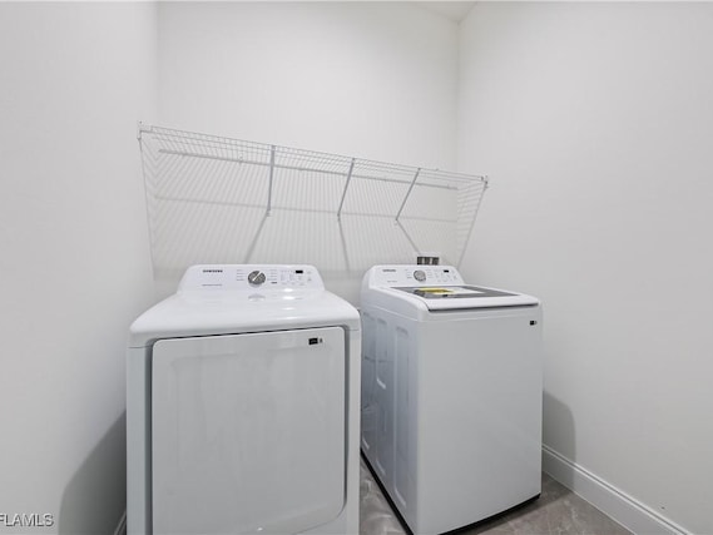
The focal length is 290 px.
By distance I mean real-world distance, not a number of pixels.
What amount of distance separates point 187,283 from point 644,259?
2098mm

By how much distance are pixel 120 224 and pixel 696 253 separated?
2249 millimetres

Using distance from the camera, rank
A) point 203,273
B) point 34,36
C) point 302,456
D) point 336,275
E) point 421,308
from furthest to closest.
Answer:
point 336,275 → point 203,273 → point 421,308 → point 302,456 → point 34,36

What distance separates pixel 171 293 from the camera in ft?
5.67

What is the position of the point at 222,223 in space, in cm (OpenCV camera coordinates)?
(-80, -26, 181)

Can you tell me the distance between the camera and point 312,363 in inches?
38.7

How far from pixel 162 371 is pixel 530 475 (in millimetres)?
1592

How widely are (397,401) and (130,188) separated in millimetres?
1538

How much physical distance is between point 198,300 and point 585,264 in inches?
72.3

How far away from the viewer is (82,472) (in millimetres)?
921

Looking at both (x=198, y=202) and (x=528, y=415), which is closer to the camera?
(x=528, y=415)

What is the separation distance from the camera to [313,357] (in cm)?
98

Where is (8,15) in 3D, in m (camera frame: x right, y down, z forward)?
(-0.70, -0.51, 0.62)

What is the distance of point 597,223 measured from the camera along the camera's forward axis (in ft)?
4.55

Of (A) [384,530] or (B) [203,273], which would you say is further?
(B) [203,273]

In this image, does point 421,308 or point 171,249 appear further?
point 171,249

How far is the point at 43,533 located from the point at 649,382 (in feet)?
6.70

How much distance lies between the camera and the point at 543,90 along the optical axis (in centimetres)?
169

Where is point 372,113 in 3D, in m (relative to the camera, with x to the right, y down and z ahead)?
(0.12, -1.12, 2.14)

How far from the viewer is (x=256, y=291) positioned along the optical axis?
153 cm

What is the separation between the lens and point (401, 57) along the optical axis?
87.7 inches

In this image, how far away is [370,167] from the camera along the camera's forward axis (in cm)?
210

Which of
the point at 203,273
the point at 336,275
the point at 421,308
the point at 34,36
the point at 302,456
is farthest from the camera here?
the point at 336,275
